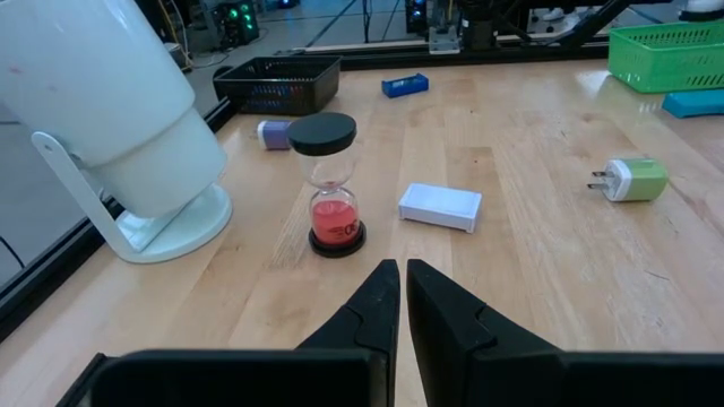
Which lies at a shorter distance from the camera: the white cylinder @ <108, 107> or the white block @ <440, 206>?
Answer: The white cylinder is closer to the camera.
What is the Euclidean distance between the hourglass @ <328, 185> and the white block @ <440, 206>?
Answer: My estimate is 3.7 inches.
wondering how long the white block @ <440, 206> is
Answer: About 2.5 inches.
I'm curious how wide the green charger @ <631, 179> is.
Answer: 1.3 inches wide.
